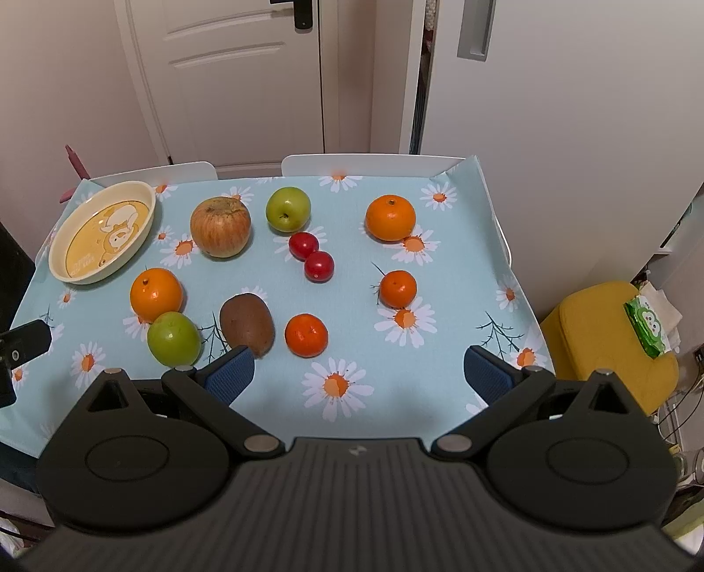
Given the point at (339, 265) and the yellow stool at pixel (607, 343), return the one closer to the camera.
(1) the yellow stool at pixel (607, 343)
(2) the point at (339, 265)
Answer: (2) the point at (339, 265)
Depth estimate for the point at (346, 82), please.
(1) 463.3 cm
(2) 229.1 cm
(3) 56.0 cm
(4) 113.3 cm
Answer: (4) 113.3 cm
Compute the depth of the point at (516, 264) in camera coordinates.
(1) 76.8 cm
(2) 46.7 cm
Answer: (1) 76.8 cm
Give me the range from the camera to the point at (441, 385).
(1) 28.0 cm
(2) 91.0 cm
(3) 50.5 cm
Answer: (1) 28.0 cm
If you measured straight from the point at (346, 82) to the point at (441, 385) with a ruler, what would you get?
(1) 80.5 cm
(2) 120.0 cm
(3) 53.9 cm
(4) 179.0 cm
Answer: (2) 120.0 cm
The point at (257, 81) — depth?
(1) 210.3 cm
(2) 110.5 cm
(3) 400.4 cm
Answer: (2) 110.5 cm
